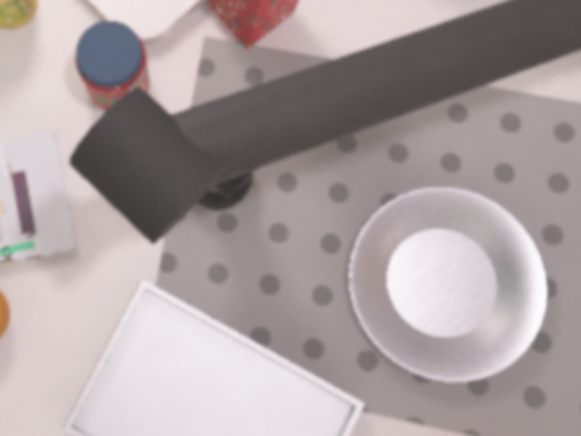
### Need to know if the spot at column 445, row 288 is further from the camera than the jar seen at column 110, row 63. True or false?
true

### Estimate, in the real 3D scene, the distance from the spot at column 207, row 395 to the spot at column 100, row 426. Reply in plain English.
I get 11 cm.

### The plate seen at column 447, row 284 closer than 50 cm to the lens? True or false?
false

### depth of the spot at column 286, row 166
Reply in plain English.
Estimated at 92 cm.

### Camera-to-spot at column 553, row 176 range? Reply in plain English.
Its depth is about 95 cm.

